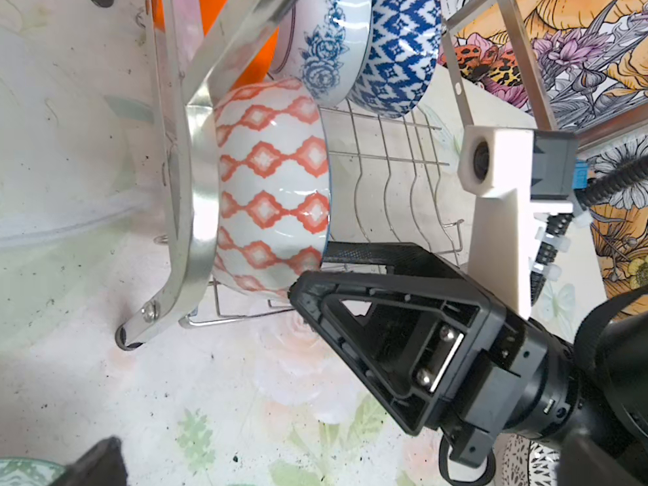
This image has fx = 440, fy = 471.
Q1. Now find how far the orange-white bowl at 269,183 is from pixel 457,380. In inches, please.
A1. 4.5 in

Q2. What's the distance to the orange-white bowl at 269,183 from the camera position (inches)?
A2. 7.6 in

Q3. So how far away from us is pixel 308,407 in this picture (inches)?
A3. 13.2 in

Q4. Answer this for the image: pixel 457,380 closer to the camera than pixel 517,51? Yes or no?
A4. yes

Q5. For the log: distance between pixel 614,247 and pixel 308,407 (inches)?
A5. 26.6 in

